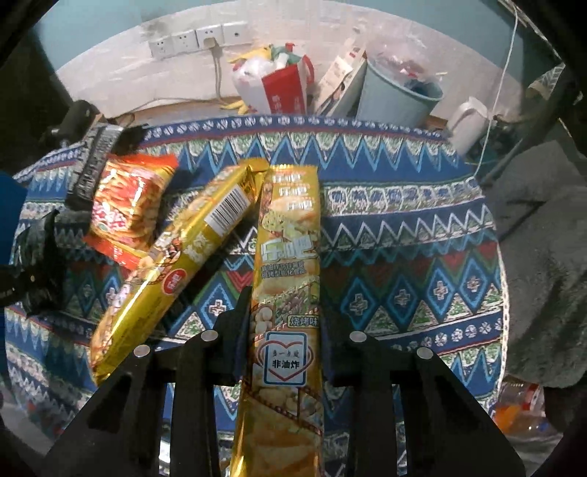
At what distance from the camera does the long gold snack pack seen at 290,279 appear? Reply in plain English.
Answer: About 10.8 cm from the camera.
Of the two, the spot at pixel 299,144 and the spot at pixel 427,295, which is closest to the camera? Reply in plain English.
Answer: Should be the spot at pixel 427,295.
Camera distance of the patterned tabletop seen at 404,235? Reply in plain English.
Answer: Looks like 17.3 cm.
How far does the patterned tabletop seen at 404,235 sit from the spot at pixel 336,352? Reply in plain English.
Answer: Looks like 13.8 cm.
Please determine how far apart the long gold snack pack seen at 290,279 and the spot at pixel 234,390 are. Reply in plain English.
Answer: Just about 10.7 cm.
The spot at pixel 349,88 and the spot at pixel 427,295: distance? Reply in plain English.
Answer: Best guess: 62.0 cm.
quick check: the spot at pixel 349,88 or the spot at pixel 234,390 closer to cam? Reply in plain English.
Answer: The spot at pixel 234,390 is nearer.
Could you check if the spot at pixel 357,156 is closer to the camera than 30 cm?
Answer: yes
